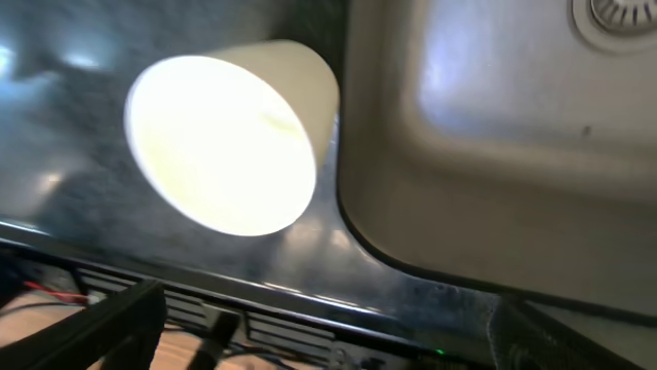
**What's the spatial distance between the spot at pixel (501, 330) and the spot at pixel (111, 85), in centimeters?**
Straight line: 25.9 cm.

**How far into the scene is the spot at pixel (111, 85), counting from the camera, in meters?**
0.226 m, roughly.

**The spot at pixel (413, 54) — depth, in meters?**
0.323 m from the camera.

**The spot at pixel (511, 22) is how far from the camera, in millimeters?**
Estimated at 295 mm.

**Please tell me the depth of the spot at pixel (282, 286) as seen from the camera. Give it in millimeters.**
Maybe 301 mm.

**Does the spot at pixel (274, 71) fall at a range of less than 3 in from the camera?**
no

